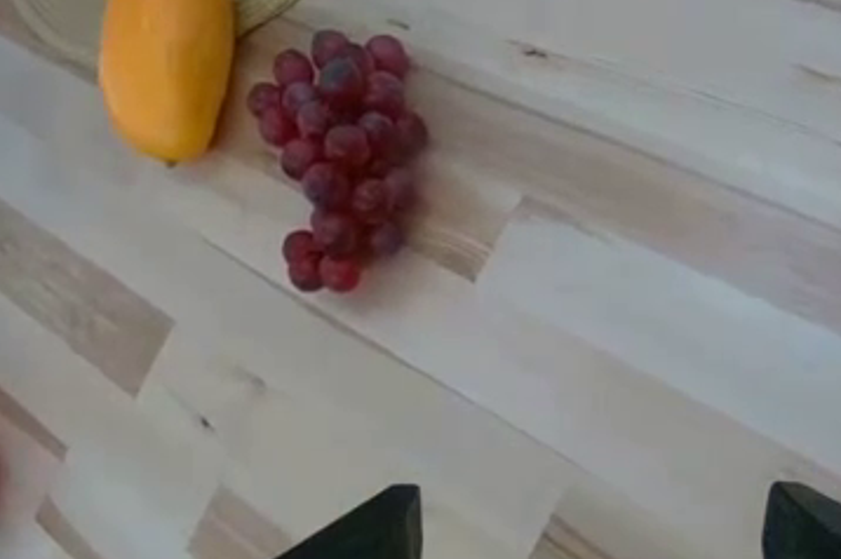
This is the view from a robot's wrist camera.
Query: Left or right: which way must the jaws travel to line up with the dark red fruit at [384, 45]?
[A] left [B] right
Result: A
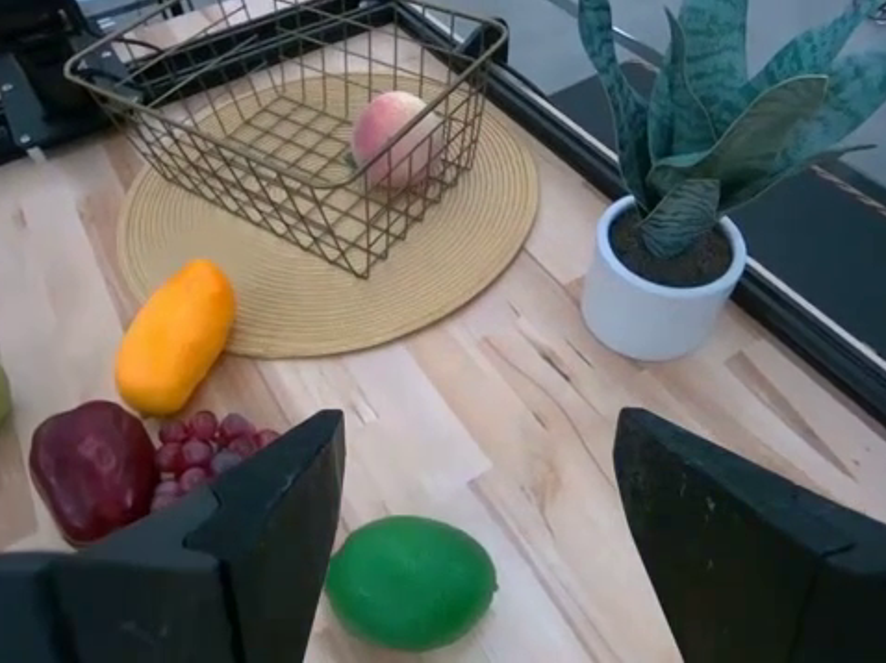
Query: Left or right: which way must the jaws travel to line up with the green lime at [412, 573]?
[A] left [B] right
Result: A
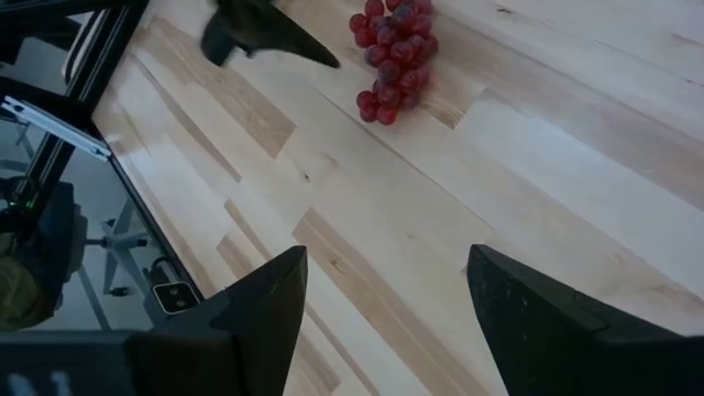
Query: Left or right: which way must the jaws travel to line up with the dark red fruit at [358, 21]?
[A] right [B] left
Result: B
